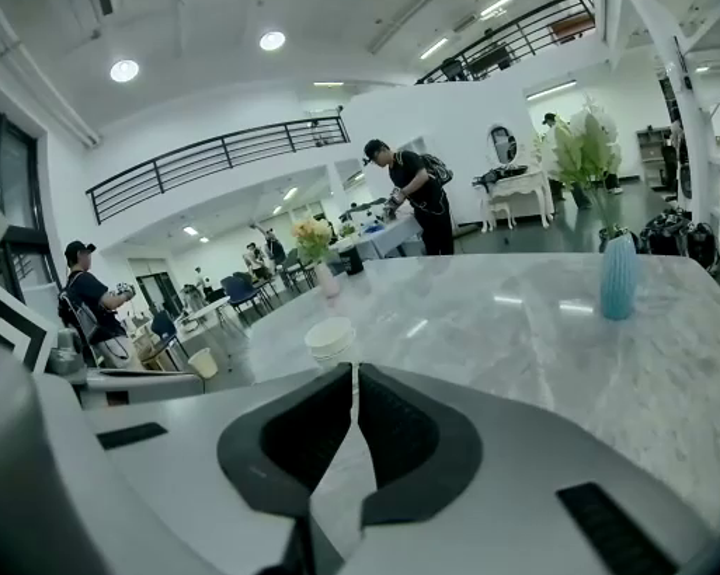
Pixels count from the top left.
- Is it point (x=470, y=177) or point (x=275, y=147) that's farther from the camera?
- Point (x=275, y=147)
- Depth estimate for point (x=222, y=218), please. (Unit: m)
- Around 3.81 metres
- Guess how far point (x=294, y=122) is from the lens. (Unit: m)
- Around 3.41 metres
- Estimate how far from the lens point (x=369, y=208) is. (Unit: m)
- Around 3.71 metres
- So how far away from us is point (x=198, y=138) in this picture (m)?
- Around 2.65 metres
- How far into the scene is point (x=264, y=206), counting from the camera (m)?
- Around 4.22 metres
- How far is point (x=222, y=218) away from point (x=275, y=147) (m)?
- Around 1.83 metres
